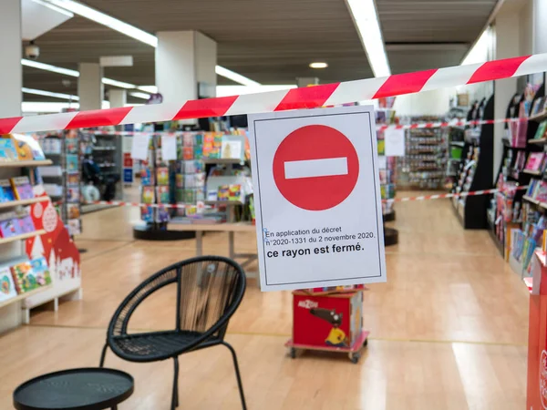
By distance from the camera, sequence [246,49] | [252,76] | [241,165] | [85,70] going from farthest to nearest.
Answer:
1. [252,76]
2. [85,70]
3. [246,49]
4. [241,165]

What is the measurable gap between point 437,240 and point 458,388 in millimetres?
6355

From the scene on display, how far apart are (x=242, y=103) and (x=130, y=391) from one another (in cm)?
125

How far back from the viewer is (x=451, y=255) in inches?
347

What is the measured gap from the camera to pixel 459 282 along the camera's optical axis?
708 cm

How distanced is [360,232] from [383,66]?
13.8 m

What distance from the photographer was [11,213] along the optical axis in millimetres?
5363

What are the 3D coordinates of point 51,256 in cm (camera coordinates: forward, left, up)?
(602, 186, -43)

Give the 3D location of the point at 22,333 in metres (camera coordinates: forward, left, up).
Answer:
(5.30, 1.85, -0.95)

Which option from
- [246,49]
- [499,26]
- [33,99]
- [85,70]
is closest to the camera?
[499,26]

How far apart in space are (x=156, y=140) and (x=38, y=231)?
473 cm

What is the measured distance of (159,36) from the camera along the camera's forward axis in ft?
33.3

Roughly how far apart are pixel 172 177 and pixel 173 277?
672cm

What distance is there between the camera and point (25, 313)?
555cm

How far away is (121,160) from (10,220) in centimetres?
1439

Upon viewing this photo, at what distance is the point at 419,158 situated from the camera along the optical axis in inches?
827

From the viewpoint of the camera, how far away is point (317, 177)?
179cm

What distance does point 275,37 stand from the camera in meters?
11.1

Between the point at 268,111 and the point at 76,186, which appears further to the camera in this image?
the point at 76,186

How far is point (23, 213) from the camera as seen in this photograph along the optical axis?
18.1ft

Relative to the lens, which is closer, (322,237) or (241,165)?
(322,237)

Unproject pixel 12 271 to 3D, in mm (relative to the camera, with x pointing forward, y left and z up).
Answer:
(5199, 1890, -478)

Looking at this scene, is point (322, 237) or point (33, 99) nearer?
point (322, 237)
